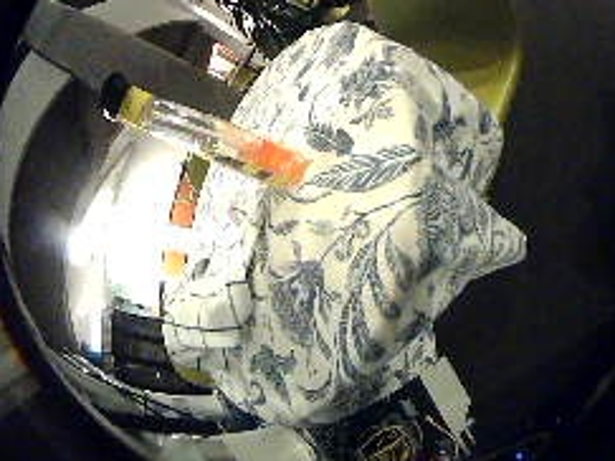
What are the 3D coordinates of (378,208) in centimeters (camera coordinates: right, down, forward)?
(4.9, -1.4, 12.7)

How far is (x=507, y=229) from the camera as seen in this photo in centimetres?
18.9

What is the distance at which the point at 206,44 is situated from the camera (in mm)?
3132

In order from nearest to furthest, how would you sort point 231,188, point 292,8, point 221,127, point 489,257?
point 221,127 → point 489,257 → point 231,188 → point 292,8

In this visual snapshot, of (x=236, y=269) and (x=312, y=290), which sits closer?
(x=312, y=290)

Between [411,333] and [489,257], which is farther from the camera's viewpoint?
[489,257]

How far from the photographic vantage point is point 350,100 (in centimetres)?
16.1

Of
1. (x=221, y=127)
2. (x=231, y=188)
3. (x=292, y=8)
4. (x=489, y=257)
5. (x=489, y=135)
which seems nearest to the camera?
(x=221, y=127)

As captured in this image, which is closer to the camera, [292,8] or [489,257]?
[489,257]

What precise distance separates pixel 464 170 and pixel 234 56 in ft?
19.916

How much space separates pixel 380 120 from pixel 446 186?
77 mm

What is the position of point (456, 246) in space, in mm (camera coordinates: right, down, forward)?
(119, 21, 130)

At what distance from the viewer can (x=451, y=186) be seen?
0.126m

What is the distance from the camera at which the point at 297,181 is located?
20.7 cm

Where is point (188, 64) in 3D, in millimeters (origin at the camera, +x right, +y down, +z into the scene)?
(-1197, -1379, 1165)

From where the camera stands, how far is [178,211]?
16.131ft

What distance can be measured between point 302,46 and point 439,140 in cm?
38.4

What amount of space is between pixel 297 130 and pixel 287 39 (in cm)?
172.1

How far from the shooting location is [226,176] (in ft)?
1.608

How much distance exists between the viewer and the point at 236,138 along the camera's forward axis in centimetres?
15.4

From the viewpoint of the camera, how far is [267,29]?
1055 millimetres

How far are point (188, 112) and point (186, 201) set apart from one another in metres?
5.900

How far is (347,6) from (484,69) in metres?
3.451
